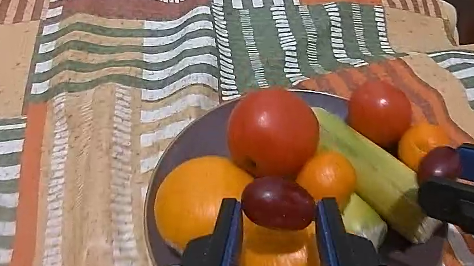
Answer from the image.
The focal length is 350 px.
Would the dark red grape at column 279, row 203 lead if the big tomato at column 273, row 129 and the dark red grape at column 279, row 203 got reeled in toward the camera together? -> yes
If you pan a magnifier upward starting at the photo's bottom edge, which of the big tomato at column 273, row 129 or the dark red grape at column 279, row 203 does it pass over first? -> the dark red grape
